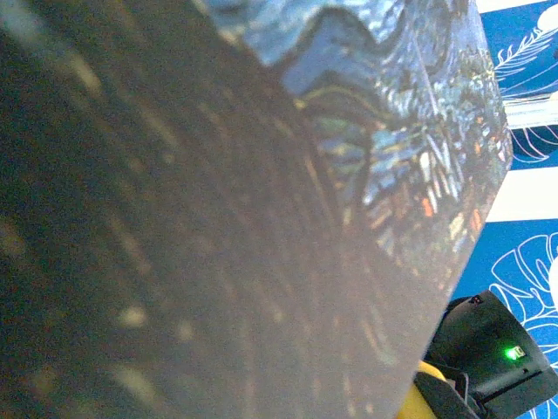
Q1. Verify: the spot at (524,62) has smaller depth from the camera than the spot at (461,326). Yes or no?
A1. No

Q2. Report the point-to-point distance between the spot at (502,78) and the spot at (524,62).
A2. 1.7 inches

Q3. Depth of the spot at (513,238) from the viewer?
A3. 26.7 inches

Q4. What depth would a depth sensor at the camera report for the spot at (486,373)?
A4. 8.5 inches

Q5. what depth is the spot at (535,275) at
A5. 25.4 inches

